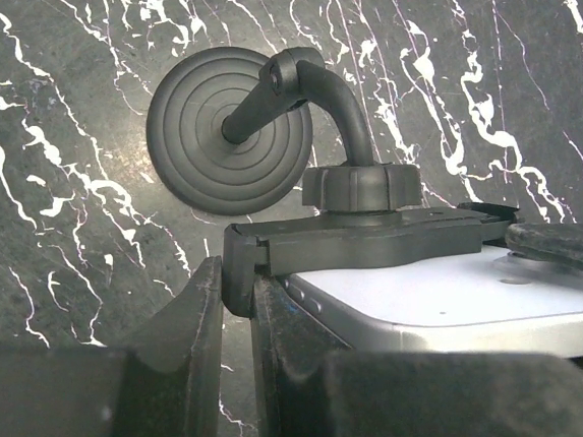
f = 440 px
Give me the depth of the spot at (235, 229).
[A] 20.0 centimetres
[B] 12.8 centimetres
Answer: B
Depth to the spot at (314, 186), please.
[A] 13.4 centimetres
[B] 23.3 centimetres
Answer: A
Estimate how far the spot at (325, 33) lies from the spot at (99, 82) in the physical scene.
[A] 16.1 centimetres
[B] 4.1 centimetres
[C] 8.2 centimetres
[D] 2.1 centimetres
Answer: A
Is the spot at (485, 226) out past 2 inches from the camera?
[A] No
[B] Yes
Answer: B
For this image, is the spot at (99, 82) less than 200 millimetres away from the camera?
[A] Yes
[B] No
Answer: B
